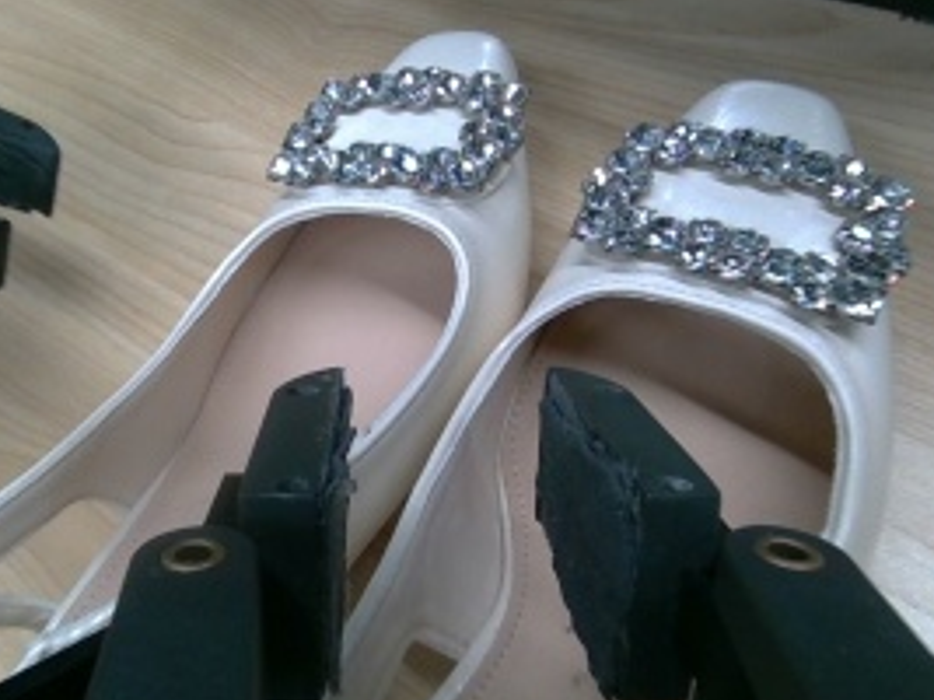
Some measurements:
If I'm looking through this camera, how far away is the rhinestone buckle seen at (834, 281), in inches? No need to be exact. Depth: 5 inches.
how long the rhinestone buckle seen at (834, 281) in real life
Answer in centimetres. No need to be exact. Roughly 6 centimetres at its longest.
